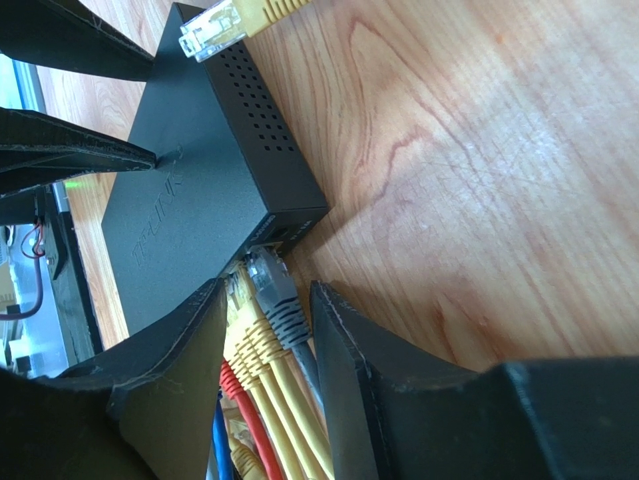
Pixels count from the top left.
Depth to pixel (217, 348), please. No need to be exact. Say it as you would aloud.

twelve centimetres

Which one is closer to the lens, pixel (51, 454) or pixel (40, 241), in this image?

pixel (51, 454)

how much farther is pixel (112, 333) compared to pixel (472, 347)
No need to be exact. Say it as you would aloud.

twenty-five centimetres

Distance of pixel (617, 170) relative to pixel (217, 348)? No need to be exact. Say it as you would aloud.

ten centimetres

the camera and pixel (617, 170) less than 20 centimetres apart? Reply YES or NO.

YES

